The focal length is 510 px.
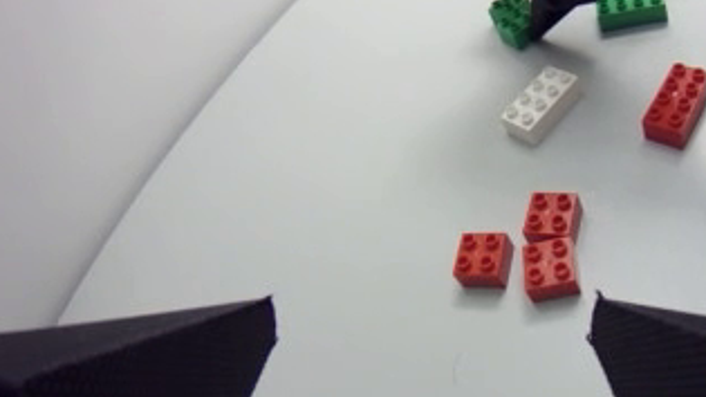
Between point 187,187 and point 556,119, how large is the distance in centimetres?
44.7

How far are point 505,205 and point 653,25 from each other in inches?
8.47

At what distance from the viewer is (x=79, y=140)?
63.2 centimetres

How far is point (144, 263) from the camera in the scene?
1.888 ft

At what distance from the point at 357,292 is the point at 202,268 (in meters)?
0.202

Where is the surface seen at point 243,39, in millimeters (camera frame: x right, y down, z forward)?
(-180, -249, 773)

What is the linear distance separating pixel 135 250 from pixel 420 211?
1.314 ft

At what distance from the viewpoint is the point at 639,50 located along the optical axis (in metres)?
0.360

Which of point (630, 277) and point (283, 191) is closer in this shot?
point (630, 277)

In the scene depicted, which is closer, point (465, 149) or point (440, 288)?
point (440, 288)

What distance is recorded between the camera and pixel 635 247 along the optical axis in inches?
10.89

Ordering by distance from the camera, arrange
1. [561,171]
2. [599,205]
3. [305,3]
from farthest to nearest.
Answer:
1. [305,3]
2. [561,171]
3. [599,205]

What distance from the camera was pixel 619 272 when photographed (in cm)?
27.4

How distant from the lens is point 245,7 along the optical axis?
2.496 feet

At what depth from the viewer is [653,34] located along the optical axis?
36.0 cm

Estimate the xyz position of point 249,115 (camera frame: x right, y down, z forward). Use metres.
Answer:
(-0.133, -0.104, 0.636)

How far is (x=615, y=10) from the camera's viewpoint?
1.230ft

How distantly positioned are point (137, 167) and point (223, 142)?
0.169m

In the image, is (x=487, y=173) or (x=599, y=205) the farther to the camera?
(x=487, y=173)

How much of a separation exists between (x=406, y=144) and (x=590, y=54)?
7.08 inches

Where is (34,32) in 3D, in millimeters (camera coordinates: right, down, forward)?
(-427, -207, 549)

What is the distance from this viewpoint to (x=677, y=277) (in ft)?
0.819

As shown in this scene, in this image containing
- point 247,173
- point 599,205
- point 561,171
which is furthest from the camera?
point 247,173
